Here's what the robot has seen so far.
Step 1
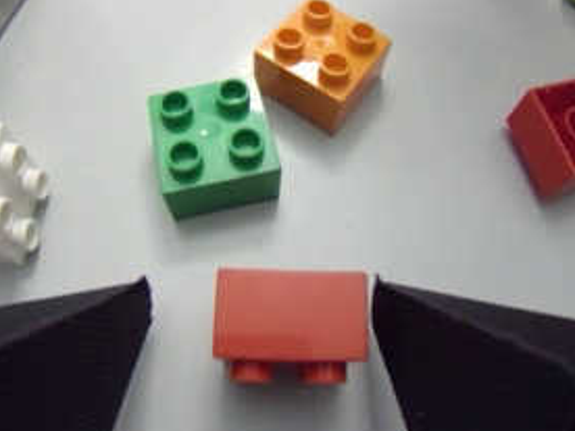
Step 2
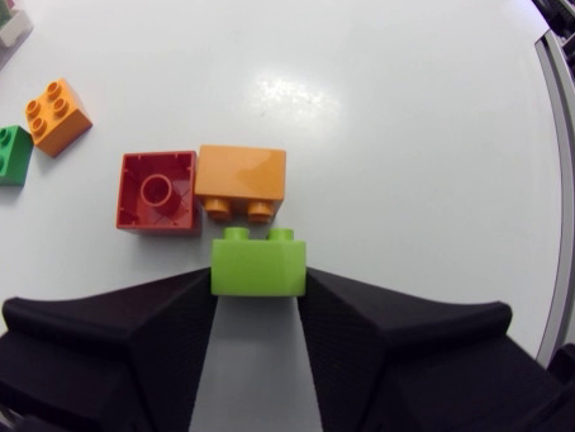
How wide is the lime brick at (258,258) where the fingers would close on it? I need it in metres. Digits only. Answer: 0.019
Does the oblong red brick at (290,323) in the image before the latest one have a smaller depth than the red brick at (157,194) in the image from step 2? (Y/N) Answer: Y
